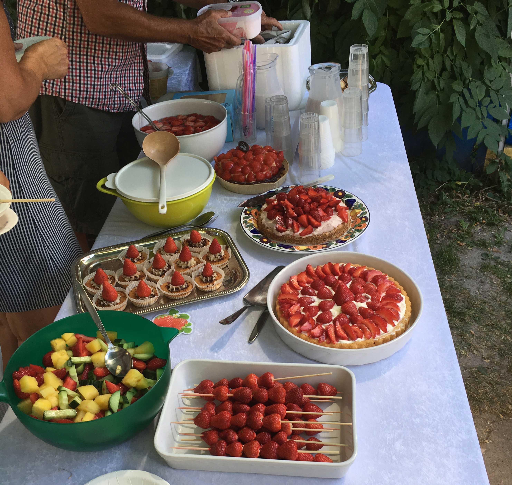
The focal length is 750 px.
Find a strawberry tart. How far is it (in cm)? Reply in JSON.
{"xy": [343, 306], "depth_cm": 148.3}
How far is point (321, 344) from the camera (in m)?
1.422
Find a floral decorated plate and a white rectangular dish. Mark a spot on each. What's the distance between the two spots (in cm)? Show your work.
Floral decorated plate: pixel (346, 238), depth ≈ 171.9 cm
White rectangular dish: pixel (258, 464), depth ≈ 124.4 cm
Offset in the image plane ≈ 43.1 cm
Depth offset = 171.9 − 124.4 = 47.5 cm
Distance = √(offset in the image plane² + depth offset²) = √(43.1² + 47.5²) = 64.1 cm
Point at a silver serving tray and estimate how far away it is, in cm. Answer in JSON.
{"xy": [163, 302], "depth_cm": 160.3}
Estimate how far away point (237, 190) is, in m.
2.008
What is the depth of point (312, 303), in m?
1.514
